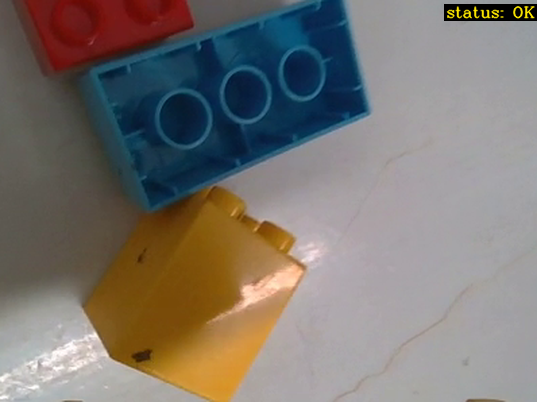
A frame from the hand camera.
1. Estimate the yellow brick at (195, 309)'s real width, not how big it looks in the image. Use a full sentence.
The estimated width of the yellow brick at (195, 309) is 0.042 m.
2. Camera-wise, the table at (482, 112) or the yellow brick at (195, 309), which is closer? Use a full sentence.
Checking the table at (482, 112) against the yellow brick at (195, 309), the one with less depth is the yellow brick.
